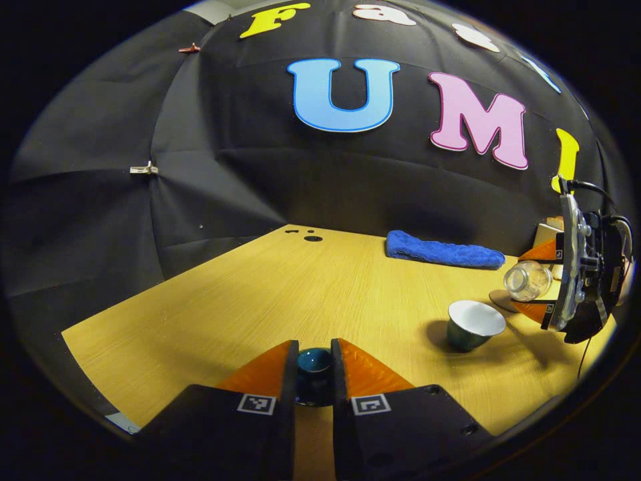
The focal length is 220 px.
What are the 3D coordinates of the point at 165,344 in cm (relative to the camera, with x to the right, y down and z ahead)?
(-16.2, 12.5, 15.4)

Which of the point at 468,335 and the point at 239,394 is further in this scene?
the point at 468,335

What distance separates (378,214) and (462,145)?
36.6 cm

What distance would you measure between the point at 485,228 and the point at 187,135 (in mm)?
1044

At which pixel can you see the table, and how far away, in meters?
(256, 287), 0.309 meters

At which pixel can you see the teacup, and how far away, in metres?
(473, 325), 0.189 metres

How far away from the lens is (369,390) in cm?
7.2

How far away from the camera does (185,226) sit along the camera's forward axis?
2.016ft

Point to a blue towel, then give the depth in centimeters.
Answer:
[443,252], 51.6 centimeters

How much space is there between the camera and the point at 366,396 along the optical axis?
65mm

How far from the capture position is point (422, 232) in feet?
2.00

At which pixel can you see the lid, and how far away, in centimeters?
(314, 364), 10.8 centimeters

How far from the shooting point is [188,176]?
580 mm

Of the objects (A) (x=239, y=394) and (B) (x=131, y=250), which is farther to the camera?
(B) (x=131, y=250)

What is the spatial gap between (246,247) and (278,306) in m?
0.28

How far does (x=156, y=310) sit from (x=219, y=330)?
0.340ft

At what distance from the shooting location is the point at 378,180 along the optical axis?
0.58 meters

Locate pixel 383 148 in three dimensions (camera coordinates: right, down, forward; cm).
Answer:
(18.2, -29.5, 53.3)

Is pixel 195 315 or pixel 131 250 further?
pixel 131 250

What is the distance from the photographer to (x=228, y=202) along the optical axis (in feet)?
2.21

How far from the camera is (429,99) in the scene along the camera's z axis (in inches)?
16.74
